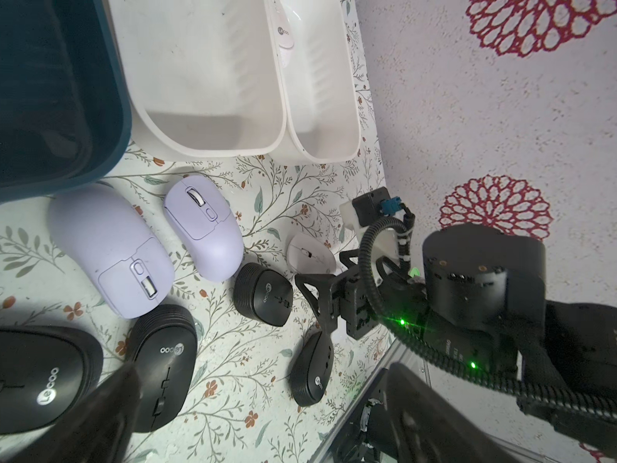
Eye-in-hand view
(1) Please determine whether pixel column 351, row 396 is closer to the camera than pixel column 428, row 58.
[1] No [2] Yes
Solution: [2]
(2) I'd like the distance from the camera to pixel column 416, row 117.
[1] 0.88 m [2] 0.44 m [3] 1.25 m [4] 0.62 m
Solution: [4]
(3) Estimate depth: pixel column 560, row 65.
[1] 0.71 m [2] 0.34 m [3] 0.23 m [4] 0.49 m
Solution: [4]
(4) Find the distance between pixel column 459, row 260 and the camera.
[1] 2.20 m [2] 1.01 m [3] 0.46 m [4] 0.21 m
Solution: [4]
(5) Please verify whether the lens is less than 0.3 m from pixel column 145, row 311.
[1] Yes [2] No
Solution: [1]
